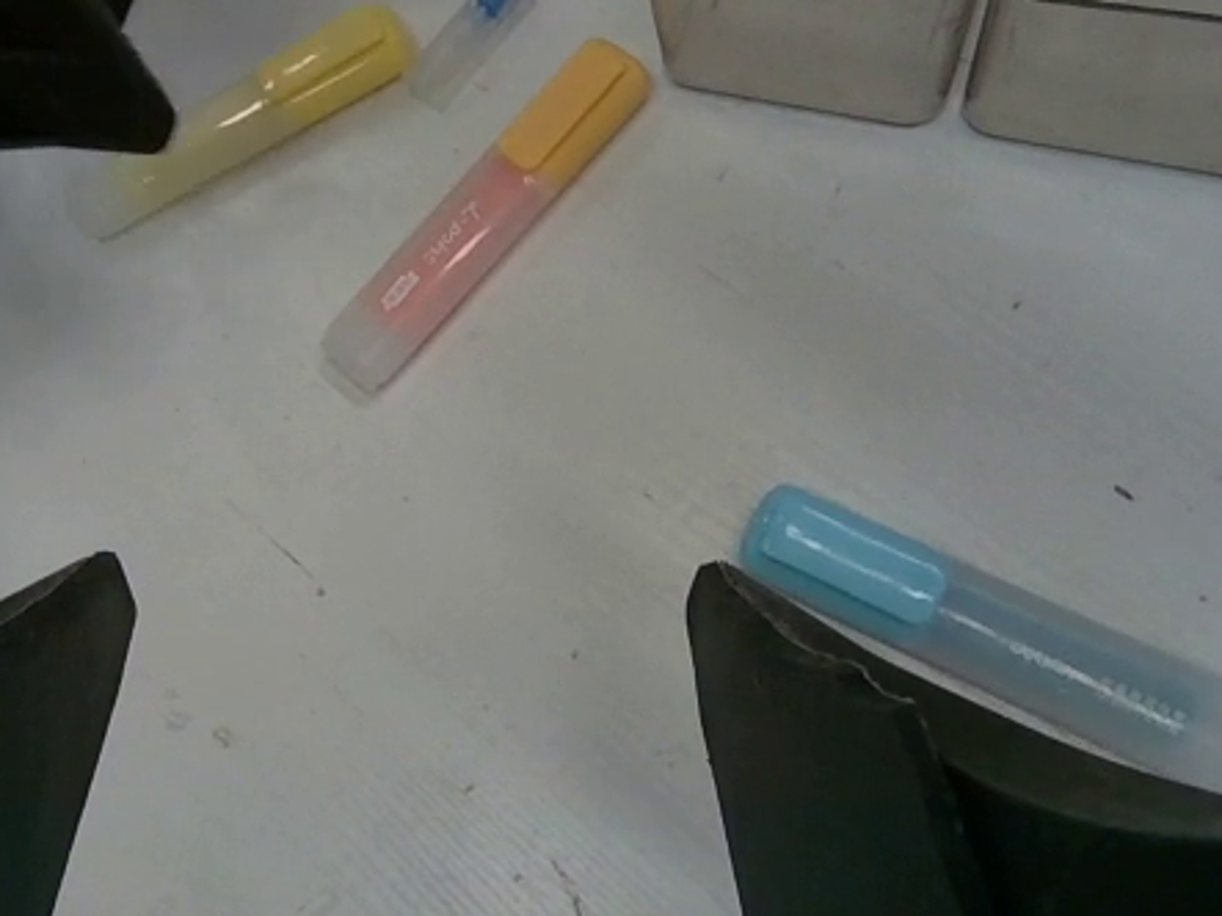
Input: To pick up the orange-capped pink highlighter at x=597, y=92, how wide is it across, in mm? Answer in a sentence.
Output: The real-world width of the orange-capped pink highlighter at x=597, y=92 is close to 22 millimetres.
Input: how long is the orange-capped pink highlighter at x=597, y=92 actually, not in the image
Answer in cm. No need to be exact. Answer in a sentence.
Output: Tip to tip, the orange-capped pink highlighter at x=597, y=92 measures about 12 centimetres.
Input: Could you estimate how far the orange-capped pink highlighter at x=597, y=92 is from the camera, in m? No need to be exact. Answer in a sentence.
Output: The camera is separated from the orange-capped pink highlighter at x=597, y=92 by 0.29 metres.
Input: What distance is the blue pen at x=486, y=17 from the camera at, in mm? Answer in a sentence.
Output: The blue pen at x=486, y=17 has a depth from the camera of 324 millimetres.
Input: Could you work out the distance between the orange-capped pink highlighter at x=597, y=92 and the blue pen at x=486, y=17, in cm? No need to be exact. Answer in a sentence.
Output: The orange-capped pink highlighter at x=597, y=92 and the blue pen at x=486, y=17 are 5 centimetres apart.
